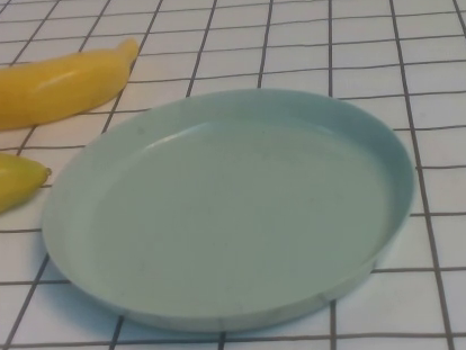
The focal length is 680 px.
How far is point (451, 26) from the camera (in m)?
0.522
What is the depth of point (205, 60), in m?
0.519
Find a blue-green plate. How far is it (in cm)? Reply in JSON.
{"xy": [227, 204], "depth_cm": 37.4}
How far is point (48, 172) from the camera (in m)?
0.394
